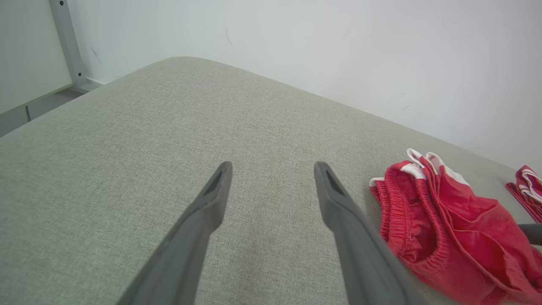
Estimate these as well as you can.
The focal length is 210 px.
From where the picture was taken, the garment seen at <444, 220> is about 16.5 centimetres away.
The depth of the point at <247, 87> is 36.7 centimetres.
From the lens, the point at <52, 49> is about 57.1 centimetres away.
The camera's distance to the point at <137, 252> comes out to 15.0 centimetres.
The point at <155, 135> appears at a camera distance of 22.9 centimetres.
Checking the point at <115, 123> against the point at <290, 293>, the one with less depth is the point at <290, 293>.
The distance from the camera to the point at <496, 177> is 37.9 centimetres.
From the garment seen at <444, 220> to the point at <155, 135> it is 28.9 centimetres.
